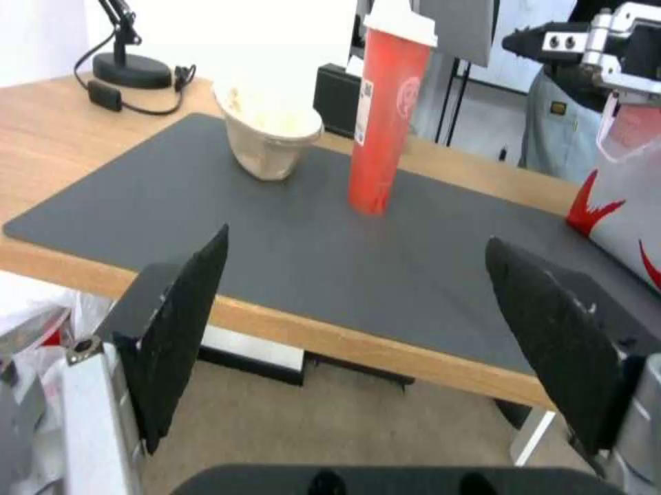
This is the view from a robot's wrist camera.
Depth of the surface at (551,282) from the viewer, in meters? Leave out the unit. 0.094
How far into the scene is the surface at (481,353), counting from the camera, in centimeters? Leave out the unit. 29.4
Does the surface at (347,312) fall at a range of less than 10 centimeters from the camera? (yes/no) no
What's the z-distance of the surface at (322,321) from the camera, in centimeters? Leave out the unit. 27.8
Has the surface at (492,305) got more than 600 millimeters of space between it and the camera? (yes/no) no
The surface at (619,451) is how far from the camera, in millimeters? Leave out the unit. 76
